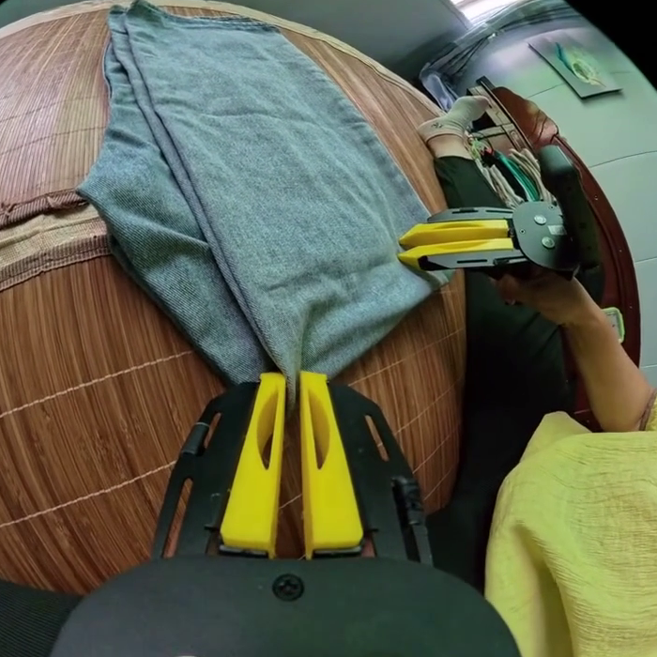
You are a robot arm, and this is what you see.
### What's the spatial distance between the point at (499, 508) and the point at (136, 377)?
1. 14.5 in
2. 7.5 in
1. 14.5 in

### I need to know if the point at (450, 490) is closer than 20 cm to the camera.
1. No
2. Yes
1. No

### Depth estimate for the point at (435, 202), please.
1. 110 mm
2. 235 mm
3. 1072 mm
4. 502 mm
4. 502 mm

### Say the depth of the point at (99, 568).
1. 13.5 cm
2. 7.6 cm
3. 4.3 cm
2. 7.6 cm

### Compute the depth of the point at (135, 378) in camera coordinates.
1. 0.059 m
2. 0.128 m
2. 0.128 m

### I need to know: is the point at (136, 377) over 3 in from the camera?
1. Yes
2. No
1. Yes

